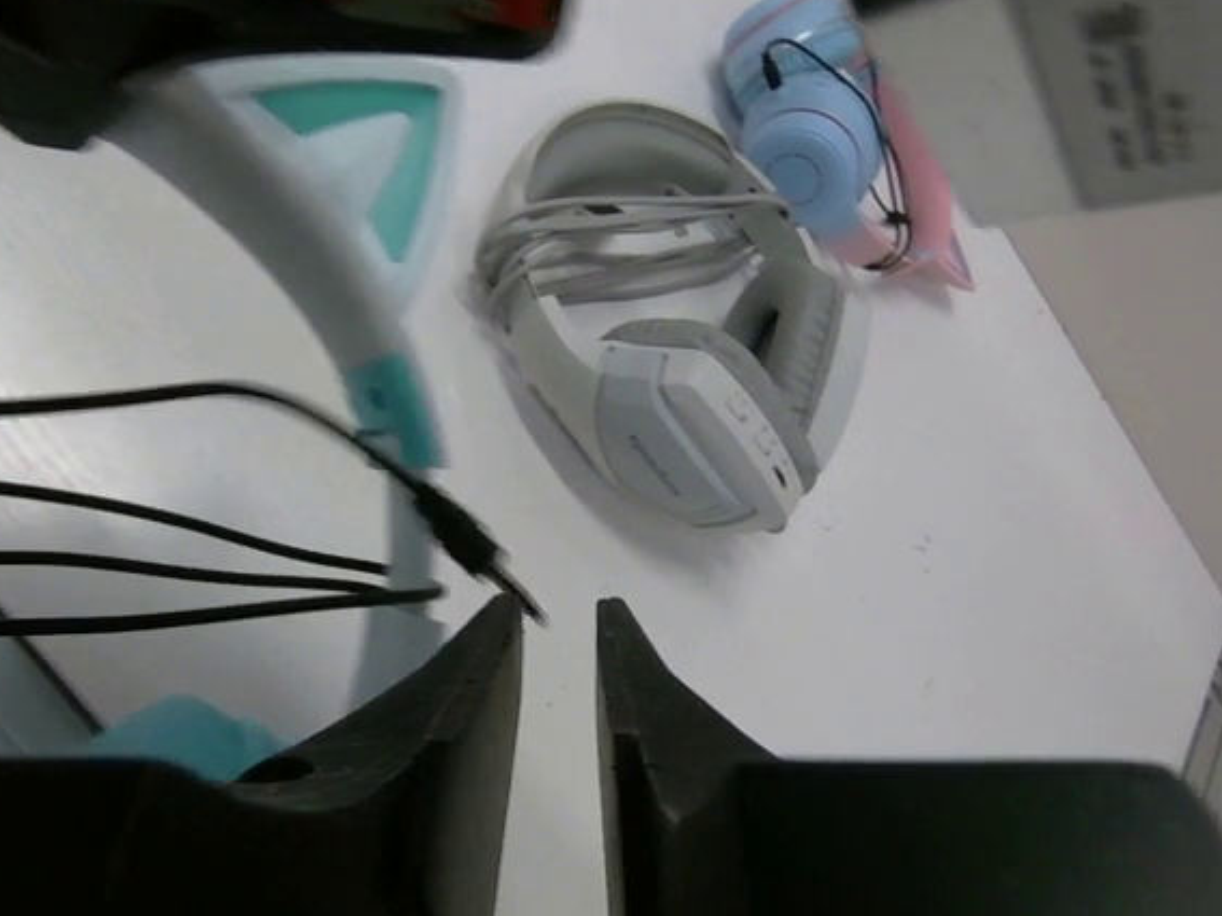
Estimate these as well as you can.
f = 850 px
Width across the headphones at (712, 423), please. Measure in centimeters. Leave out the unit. 20.6
